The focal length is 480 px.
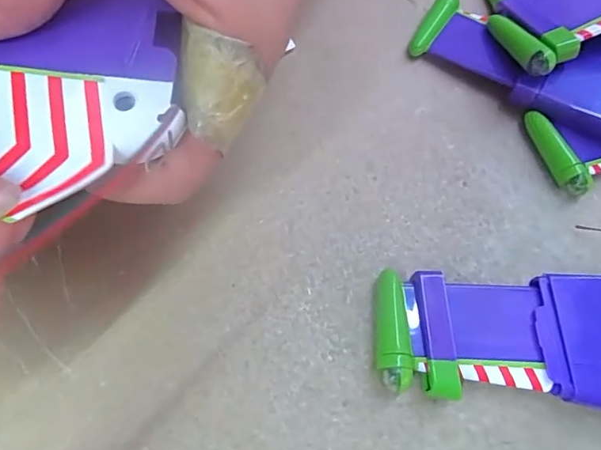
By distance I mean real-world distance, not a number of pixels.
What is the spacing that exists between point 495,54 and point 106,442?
235 millimetres

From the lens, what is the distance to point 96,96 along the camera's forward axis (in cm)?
11.9

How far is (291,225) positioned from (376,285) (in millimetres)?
42

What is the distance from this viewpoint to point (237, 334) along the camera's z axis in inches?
6.90

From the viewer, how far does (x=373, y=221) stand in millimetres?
202

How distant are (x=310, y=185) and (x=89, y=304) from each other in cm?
9.9

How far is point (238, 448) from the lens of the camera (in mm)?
161

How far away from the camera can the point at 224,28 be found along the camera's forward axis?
12.0 cm

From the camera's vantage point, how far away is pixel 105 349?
0.17 meters

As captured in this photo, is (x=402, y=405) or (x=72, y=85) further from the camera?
(x=402, y=405)

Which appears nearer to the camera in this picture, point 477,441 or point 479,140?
point 477,441

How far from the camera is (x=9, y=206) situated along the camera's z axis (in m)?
0.10

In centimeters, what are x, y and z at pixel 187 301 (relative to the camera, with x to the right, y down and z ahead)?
(-4.3, 2.9, 18.1)

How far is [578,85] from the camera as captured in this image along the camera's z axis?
0.22 meters

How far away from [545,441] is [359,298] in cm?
8.2

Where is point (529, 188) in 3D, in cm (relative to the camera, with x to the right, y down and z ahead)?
(10.2, -1.6, 21.5)

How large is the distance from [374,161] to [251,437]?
0.12 m

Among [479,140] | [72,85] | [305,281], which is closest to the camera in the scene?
[72,85]

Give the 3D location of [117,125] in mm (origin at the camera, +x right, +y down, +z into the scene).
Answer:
(-45, -25, 118)

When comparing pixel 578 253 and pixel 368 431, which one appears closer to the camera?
pixel 368 431

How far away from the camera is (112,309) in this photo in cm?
17.8

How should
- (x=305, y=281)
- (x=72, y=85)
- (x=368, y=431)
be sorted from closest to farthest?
(x=72, y=85), (x=368, y=431), (x=305, y=281)
